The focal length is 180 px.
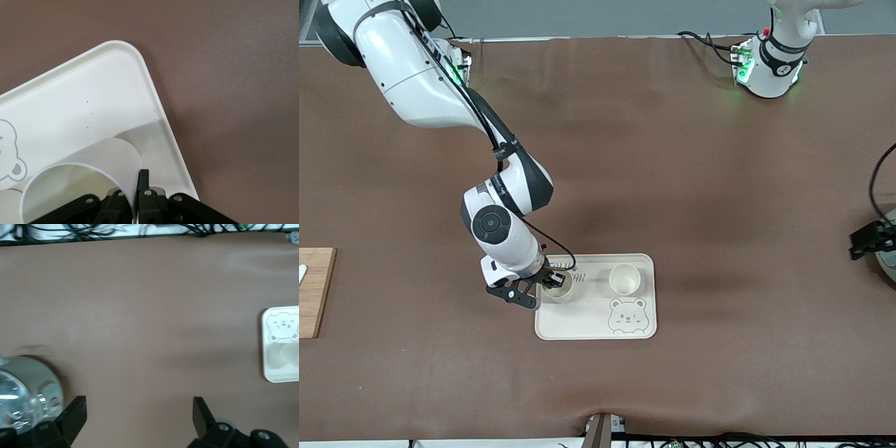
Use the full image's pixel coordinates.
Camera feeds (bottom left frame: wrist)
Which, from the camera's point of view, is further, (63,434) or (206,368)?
(206,368)

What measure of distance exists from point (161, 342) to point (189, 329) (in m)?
0.092

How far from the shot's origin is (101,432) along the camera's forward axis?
54.3 cm

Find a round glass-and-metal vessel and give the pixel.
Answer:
[23, 397]

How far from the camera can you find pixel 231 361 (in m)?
0.538

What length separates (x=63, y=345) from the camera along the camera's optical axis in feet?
1.743

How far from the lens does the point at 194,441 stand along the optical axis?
8.8cm

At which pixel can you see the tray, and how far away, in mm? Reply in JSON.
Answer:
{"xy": [265, 364], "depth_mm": 534}

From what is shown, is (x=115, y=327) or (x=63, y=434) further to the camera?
(x=115, y=327)

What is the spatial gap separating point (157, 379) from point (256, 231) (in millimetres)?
527

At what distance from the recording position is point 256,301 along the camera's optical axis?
53.2cm

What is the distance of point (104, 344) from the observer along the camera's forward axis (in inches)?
20.96

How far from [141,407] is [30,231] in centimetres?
60.5

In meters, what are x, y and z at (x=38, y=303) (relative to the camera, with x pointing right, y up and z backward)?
(-0.330, 0.101, -0.525)

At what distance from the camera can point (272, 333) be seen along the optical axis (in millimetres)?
532

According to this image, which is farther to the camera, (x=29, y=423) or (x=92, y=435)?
(x=92, y=435)

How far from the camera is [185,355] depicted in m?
0.536

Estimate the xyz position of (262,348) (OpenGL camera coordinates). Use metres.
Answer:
(0.333, -0.030, -0.537)

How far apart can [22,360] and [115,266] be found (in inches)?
14.18
